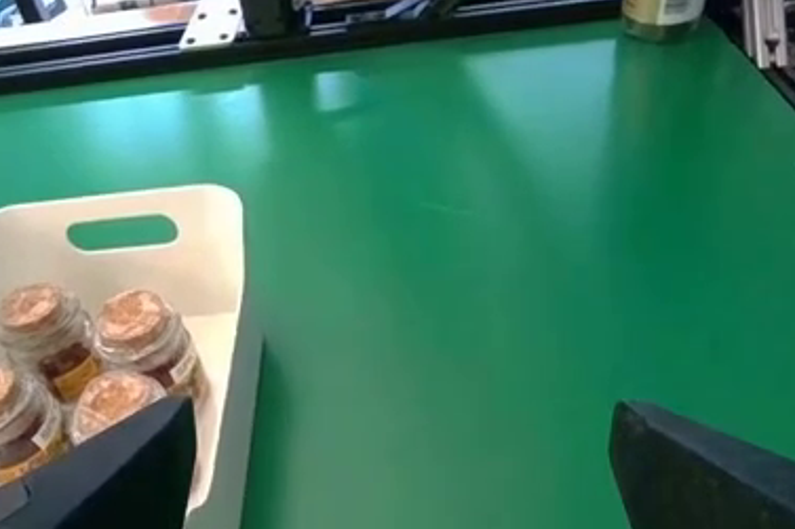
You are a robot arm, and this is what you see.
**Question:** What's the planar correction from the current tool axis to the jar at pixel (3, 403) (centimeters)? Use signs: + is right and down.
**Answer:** -13.9, 7.1

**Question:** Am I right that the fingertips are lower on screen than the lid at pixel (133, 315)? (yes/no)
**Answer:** yes

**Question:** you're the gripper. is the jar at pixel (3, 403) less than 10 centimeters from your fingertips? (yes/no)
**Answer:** no

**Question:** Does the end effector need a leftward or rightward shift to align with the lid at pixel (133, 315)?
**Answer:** left

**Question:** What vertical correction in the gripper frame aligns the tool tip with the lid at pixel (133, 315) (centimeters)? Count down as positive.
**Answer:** 4.6

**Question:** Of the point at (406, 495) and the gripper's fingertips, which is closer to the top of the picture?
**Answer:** the gripper's fingertips

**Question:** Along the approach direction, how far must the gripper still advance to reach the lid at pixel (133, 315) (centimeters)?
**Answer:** 17.9

